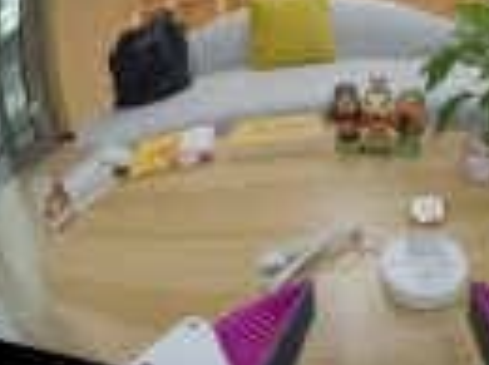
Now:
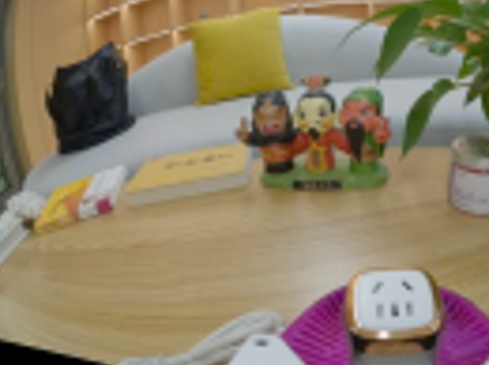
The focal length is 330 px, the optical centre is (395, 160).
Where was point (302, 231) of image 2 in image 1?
[367, 180]
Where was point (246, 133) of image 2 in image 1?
[328, 112]
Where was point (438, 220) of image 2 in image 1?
[451, 181]
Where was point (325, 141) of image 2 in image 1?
[382, 122]
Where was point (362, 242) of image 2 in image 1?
[405, 189]
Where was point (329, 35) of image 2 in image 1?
[373, 16]
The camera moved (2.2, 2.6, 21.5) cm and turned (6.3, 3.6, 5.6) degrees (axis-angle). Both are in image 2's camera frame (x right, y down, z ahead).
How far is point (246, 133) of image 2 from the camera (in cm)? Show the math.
Same point in image 1: (328, 112)
Lens distortion: too large to triangulate
Estimated depth ≈ 39.9 cm
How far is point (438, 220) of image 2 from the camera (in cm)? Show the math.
Same point in image 1: (451, 181)
Lens distortion: small
Without the rotation = (451, 181) rotated by (-6.3, -3.6, -5.6) degrees = (434, 213)
Disparity in y = 213 − 220 = -7 px, too small to triangulate
Estimated depth ≈ 35.2 cm
